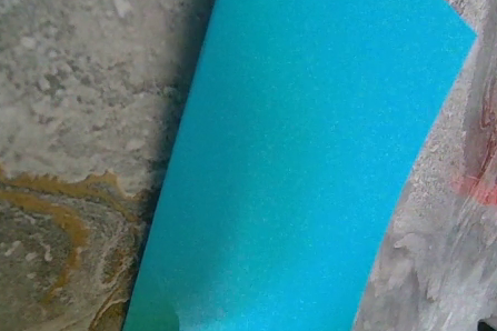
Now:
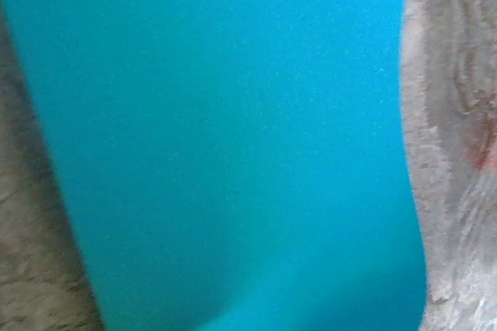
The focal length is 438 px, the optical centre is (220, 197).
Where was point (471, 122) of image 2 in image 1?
[483, 138]
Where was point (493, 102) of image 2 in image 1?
[496, 126]
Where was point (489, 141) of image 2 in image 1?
[487, 160]
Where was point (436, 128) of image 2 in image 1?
[465, 133]
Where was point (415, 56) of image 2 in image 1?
[470, 65]
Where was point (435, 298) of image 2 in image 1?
[428, 295]
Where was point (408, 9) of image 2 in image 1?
[476, 26]
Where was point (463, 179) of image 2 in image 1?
[467, 187]
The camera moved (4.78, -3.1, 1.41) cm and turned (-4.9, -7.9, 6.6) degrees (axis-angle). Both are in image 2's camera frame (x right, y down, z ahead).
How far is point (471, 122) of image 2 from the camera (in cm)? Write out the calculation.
Same point in image 1: (483, 138)
Lens distortion: small
Without the rotation = (483, 138) rotated by (4.9, 7.9, -6.6) degrees = (567, 54)
Disparity in x = 567 − 471 = 96 px
Pixels from centre = 567 − 220 = 347 px
Depth = (focal length × move right − pixels from centre × move ahead) ÷ disparity = (438 × 4.78 − 347 × 1.41) ÷ 96 = (2093.64 − 489.27) ÷ 96 = 1604.37 ÷ 96 = 16.7 cm
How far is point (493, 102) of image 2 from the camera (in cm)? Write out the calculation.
Same point in image 1: (496, 126)
Lens distortion: small
Without the rotation = (496, 126) rotated by (4.9, 7.9, -6.6) degrees = (583, 38)
Disparity in x = 583 − 493 = 90 px
Pixels from centre = 583 − 220 = 363 px
Depth = (focal length × move right − pixels from centre × move ahead) ÷ disparity = (438 × 4.78 − 363 × 1.41) ÷ 90 = (2093.64 − 511.83) ÷ 90 = 1581.81 ÷ 90 = 17.6 cm
